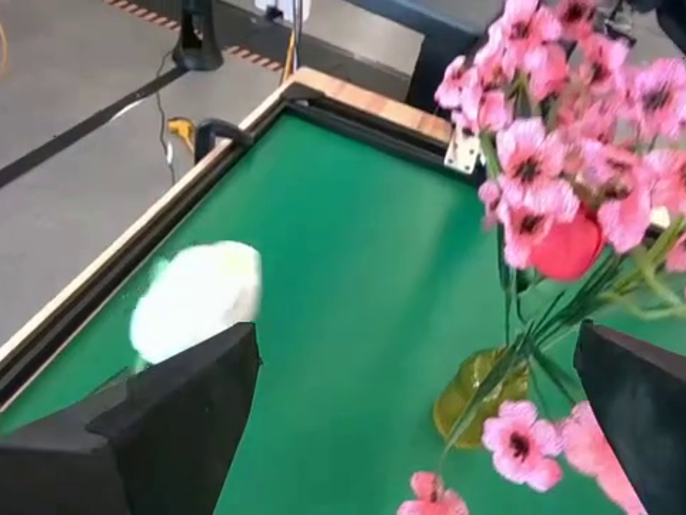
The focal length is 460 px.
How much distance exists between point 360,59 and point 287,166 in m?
2.35

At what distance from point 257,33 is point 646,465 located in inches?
122.24

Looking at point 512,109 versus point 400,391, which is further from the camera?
point 400,391

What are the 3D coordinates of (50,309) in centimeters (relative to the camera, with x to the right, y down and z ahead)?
(-27.5, 4.9, 45.6)

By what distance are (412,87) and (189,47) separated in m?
1.83

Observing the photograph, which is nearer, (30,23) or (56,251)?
(56,251)

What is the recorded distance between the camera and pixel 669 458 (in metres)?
0.07

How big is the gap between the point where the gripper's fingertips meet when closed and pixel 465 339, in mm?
458

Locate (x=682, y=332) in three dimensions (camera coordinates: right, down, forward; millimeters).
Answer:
(487, 108, 621)

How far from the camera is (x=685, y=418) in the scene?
0.228 ft

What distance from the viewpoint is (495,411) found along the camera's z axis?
40.2cm

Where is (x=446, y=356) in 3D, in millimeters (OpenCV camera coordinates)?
(119, 114, 521)

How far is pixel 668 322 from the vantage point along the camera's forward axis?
62.9 cm

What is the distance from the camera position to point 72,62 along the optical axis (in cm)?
221.0

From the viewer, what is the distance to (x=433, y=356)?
1.698ft

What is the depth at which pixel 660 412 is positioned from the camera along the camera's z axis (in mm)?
75

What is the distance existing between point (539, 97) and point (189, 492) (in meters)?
0.22

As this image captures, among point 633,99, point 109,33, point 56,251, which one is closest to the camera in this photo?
point 633,99

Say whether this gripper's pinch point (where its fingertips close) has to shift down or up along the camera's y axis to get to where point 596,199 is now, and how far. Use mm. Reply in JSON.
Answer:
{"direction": "up", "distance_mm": 45}

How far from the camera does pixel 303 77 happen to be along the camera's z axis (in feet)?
2.83

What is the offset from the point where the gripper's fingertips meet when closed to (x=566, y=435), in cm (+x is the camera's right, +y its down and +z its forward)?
(6.3, 4.5, 5.4)

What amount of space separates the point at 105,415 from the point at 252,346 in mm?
41

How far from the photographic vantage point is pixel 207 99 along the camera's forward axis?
2246 millimetres

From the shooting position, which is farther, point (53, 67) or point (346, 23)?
point (346, 23)

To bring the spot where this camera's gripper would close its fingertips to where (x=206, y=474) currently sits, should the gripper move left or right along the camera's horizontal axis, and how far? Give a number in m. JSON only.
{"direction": "left", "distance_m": 0.043}

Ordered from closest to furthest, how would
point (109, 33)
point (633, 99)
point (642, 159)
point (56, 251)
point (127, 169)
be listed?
point (642, 159) < point (633, 99) < point (56, 251) < point (127, 169) < point (109, 33)

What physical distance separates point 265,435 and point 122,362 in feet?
0.49
